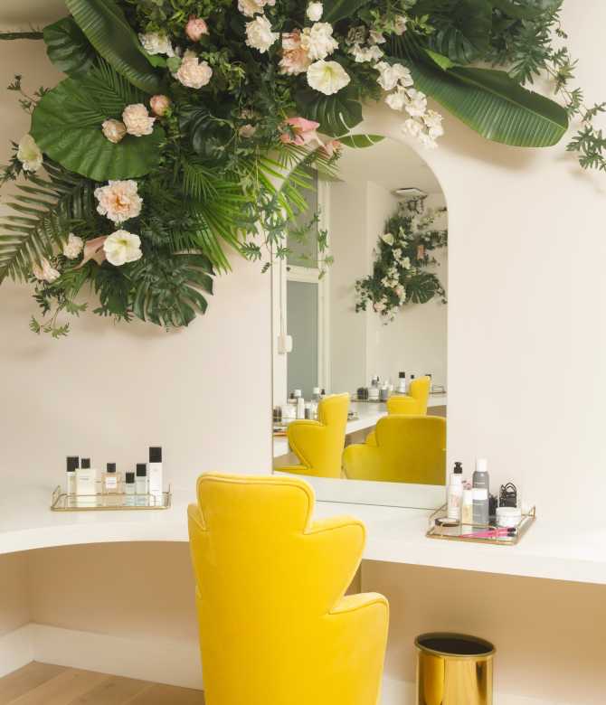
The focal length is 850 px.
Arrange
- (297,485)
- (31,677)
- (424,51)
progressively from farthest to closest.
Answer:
1. (31,677)
2. (424,51)
3. (297,485)

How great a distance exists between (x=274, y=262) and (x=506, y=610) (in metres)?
1.48

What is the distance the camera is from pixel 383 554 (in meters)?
2.50

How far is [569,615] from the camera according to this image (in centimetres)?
281

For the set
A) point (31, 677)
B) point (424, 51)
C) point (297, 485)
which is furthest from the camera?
point (31, 677)

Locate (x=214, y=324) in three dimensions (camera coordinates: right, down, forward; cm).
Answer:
(-34, -11, 325)

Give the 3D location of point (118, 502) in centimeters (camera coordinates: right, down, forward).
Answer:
(-66, 53, 302)

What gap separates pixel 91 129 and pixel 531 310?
160 centimetres

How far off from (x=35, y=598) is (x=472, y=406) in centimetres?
219

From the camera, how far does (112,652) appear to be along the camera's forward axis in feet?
11.8

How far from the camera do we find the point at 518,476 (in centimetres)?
280

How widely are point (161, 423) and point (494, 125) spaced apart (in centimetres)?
169

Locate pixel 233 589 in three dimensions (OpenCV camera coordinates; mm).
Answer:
(-181, 621, 2211)

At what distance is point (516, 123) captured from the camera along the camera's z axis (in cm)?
263

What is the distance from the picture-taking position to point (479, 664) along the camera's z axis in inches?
107

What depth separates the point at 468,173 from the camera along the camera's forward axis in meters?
2.82

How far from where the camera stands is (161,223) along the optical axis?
300cm

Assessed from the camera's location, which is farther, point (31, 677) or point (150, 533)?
point (31, 677)

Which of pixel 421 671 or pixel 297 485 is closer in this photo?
pixel 297 485

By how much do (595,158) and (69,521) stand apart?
2.05m

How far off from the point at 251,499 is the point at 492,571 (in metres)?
0.75

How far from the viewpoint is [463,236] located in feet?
9.32

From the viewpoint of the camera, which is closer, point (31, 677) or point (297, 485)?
point (297, 485)
